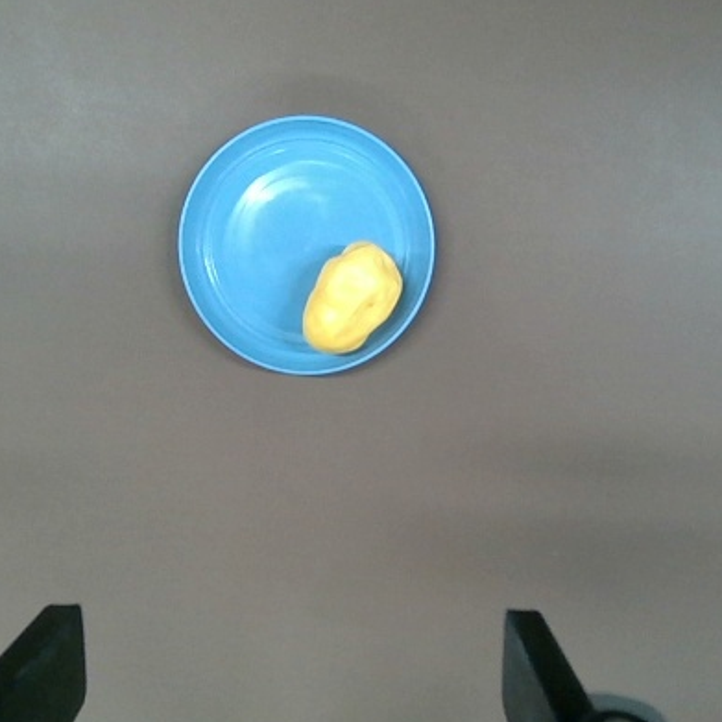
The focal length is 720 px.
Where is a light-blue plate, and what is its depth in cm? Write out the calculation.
Position in the image: (300, 187)
Edge pixels: (307, 117), (307, 373)
Size in the image = 373 − 117 = 256 px
Actual size ≈ 20.0 cm
Depth = focal length × actual size ÷ size in the image = 720 × 20.0 ÷ 256 = 56.2 cm
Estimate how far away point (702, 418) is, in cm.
60.2
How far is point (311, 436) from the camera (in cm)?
59.9
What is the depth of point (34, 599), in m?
0.613
